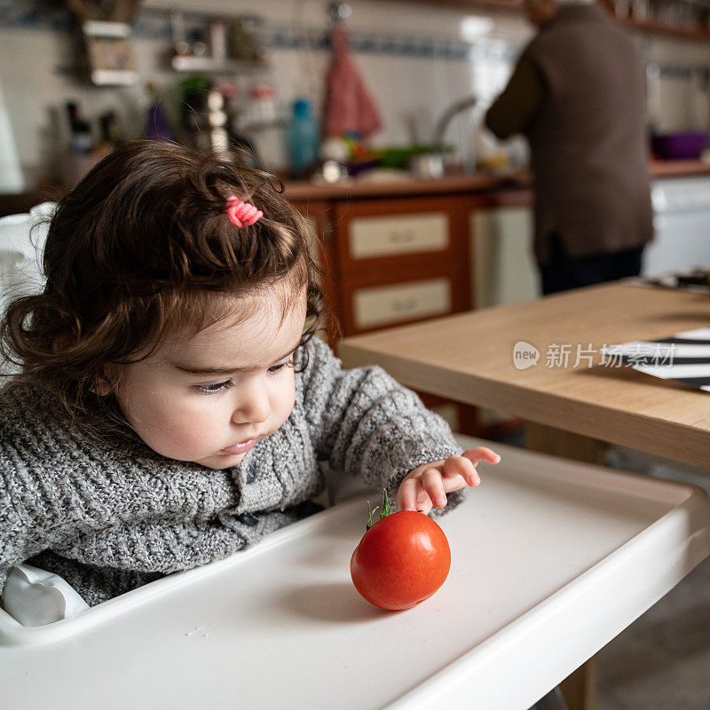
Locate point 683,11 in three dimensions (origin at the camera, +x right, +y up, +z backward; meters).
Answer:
(1.95, 2.03, -4.17)

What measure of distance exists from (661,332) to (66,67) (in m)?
2.19

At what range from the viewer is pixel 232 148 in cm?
77

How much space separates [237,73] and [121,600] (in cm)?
247

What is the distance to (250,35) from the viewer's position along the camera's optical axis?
263 cm

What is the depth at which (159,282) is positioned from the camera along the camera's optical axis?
0.55 m

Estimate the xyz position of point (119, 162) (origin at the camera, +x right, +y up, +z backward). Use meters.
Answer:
(-0.20, 0.16, -0.60)

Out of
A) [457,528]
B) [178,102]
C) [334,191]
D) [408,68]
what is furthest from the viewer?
[408,68]

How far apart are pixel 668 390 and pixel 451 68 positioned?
2991mm

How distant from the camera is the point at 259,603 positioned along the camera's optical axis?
0.55 m

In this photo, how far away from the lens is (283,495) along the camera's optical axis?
2.38 ft

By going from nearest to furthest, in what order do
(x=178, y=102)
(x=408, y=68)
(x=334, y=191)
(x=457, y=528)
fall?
1. (x=457, y=528)
2. (x=334, y=191)
3. (x=178, y=102)
4. (x=408, y=68)

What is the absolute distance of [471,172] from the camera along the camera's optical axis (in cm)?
318

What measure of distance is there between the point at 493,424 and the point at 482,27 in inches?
78.7

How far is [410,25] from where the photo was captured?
3.15 meters

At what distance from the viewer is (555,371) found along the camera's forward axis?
0.75 metres

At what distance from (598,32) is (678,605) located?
1648mm

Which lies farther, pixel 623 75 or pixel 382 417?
pixel 623 75

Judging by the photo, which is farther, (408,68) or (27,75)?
(408,68)

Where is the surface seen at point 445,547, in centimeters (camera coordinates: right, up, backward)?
(7, -14, -53)

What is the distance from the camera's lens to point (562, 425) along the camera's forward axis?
670 millimetres

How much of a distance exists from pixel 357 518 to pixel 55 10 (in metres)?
2.27

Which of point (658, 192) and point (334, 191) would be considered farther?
point (658, 192)
